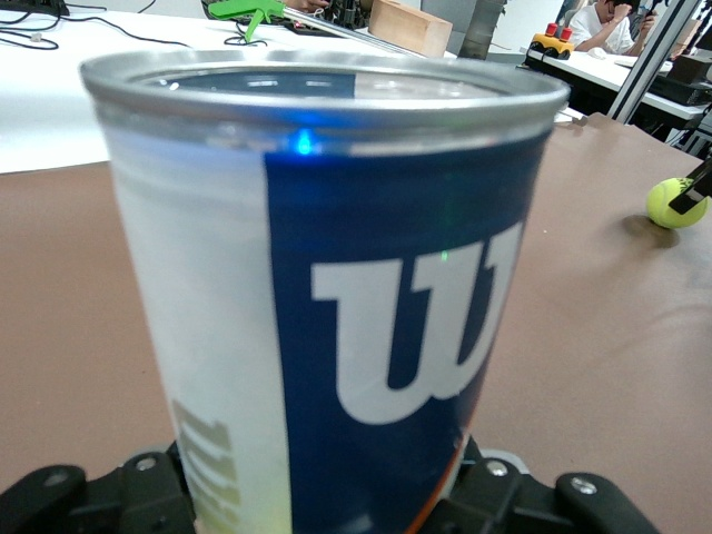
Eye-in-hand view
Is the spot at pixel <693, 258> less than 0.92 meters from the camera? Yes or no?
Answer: yes
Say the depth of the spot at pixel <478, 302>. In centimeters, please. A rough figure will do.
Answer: I'd say 8 centimeters.
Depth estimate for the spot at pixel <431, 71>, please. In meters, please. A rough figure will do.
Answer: 0.11 meters, roughly.
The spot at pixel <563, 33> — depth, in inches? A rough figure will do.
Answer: I'd estimate 65 inches.
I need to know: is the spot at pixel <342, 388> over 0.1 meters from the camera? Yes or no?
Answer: no
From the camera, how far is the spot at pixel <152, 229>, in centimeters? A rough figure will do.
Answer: 7 centimeters.
